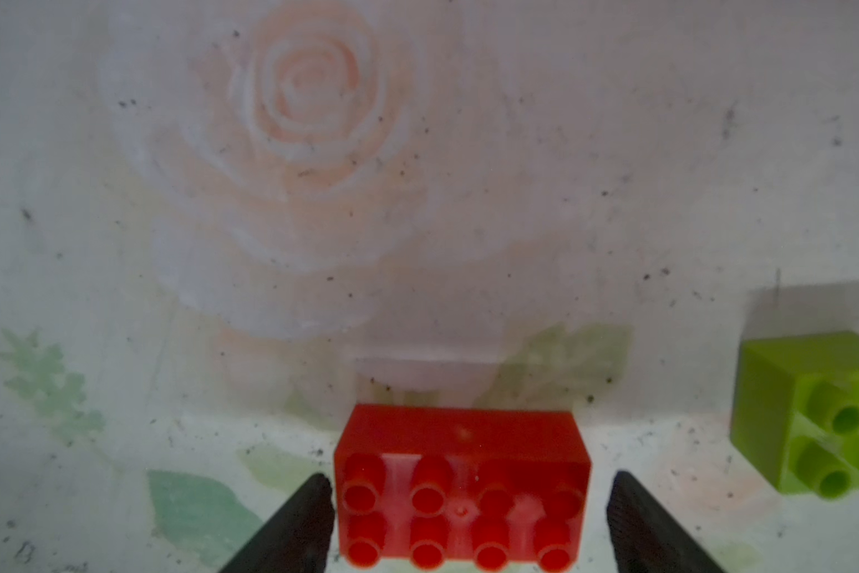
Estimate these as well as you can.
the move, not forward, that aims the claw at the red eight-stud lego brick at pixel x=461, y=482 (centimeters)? left by 0.3 centimeters; up by 0.5 centimeters
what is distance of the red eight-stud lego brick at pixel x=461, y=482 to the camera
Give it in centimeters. around 9.1 centimeters
